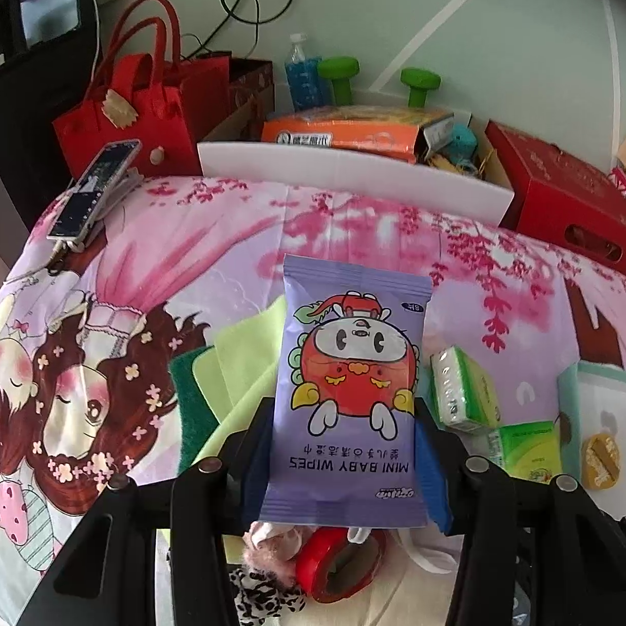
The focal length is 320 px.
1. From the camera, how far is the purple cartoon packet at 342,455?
around 0.10 metres
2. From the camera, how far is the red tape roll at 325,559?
around 0.13 metres
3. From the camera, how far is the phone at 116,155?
around 0.29 metres
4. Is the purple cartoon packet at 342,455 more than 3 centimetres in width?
yes
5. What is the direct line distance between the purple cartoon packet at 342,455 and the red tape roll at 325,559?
around 0.08 metres
